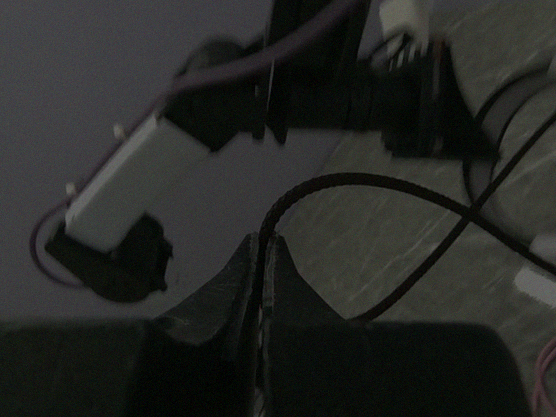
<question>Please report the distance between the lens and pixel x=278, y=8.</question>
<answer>27.7 cm.</answer>
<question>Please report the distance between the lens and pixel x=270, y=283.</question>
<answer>9.7 cm.</answer>
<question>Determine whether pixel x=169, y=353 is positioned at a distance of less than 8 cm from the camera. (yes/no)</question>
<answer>Yes.</answer>
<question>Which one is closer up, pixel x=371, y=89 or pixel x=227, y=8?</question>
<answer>Pixel x=371, y=89.</answer>
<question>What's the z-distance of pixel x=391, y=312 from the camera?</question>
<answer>61.6 cm.</answer>
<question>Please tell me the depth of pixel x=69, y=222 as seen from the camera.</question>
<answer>40.6 cm.</answer>
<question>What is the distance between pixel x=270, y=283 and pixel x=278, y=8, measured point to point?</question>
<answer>23.5 cm.</answer>
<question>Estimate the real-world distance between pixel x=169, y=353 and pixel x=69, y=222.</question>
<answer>41.2 cm.</answer>
